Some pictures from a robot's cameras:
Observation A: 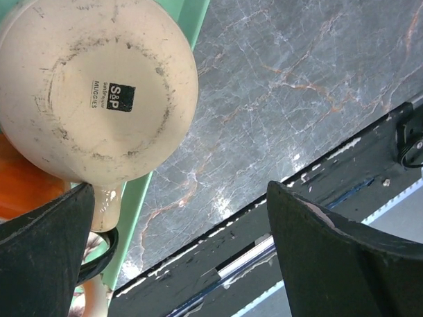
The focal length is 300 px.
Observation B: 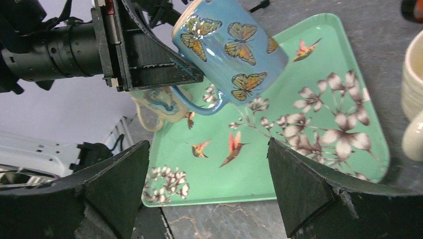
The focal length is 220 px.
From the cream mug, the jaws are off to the left as seen in the photo.
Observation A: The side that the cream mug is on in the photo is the left.
